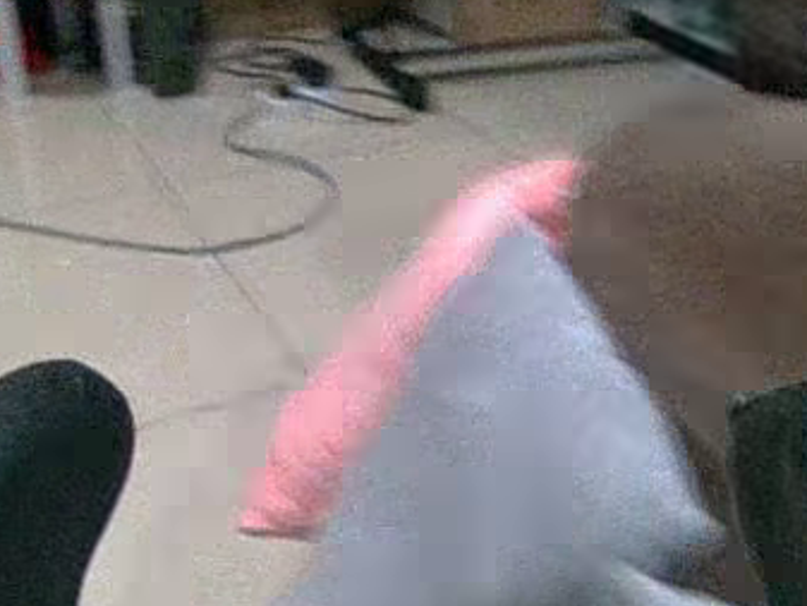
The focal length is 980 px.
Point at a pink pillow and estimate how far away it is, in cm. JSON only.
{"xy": [334, 413], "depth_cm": 81.8}
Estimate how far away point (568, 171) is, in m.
0.787
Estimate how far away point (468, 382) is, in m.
0.491
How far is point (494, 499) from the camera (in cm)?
43.7
